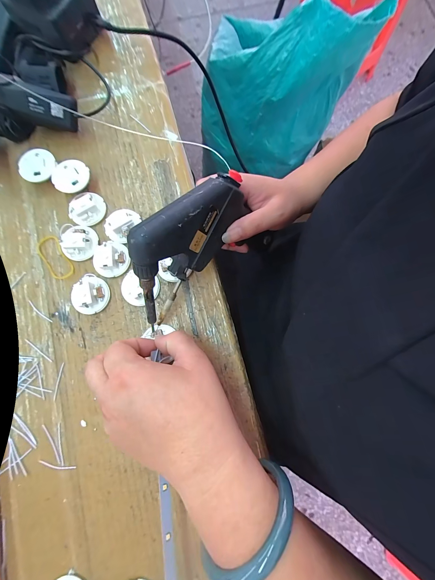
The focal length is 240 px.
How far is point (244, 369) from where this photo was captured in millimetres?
245

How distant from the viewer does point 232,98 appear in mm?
547

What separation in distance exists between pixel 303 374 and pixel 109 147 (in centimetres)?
31.6

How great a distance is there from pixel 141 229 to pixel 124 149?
18.0 centimetres

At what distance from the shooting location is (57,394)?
0.780ft

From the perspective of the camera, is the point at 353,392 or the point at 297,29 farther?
the point at 297,29

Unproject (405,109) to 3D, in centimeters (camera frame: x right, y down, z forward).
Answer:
(12.7, -12.2, 16.3)

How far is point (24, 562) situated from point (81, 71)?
1.710 feet

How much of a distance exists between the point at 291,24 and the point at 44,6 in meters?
0.392

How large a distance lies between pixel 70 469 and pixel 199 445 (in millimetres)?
167

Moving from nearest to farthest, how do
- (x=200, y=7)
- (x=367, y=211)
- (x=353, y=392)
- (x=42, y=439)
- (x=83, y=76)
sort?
(x=353, y=392) → (x=367, y=211) → (x=42, y=439) → (x=83, y=76) → (x=200, y=7)

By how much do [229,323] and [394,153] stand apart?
0.607ft

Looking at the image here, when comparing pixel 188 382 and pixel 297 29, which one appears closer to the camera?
pixel 188 382

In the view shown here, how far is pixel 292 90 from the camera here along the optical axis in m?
0.490

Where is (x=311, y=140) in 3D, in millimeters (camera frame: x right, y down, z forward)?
(250, -398, 646)

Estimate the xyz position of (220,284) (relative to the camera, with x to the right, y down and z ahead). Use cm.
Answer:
(0.3, -0.6, 25.9)

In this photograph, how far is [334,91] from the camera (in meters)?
0.531

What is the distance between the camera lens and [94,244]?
0.860 feet

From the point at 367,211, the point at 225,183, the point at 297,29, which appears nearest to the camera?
the point at 367,211

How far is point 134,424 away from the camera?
153mm

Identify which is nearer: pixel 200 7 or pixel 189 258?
pixel 189 258

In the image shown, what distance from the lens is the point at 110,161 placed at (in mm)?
283

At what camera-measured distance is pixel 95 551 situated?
21.3 centimetres
